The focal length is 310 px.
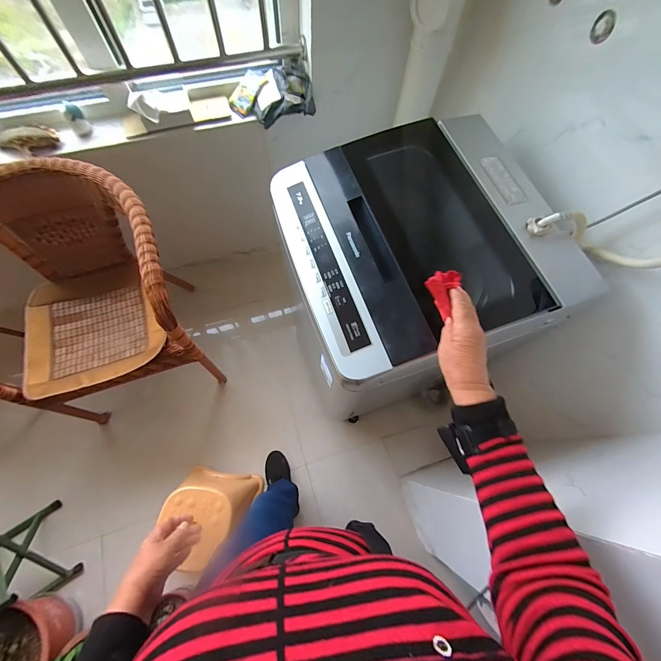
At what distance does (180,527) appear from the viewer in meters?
0.536

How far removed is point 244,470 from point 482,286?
113.3 centimetres

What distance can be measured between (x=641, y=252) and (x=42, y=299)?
170.7 centimetres

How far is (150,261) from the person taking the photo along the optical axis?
86.7 centimetres

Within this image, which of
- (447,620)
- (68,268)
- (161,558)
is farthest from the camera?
(68,268)

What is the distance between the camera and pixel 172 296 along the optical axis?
1629 millimetres

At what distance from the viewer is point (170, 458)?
1331 mm

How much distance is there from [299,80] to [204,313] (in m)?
1.276

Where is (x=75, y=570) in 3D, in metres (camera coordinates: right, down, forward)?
(-0.934, 0.880, 1.149)

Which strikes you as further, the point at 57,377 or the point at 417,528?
the point at 417,528

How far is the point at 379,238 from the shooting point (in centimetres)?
66.5

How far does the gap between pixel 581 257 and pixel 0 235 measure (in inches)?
60.13

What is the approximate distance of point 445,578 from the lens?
3.771ft

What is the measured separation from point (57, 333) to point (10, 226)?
1.139 feet

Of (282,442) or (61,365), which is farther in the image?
(282,442)

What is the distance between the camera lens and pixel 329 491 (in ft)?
4.327

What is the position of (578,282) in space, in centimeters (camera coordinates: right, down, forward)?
(53.4, -10.4, 67.4)

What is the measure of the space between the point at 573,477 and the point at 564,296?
14.72 inches

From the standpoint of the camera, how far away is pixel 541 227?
655 millimetres

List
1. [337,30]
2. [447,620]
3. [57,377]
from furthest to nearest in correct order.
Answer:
1. [57,377]
2. [337,30]
3. [447,620]

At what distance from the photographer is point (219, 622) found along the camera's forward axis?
22.7 cm

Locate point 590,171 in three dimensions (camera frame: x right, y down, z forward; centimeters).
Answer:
(64.0, -39.1, 77.2)

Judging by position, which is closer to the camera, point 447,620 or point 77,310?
point 447,620
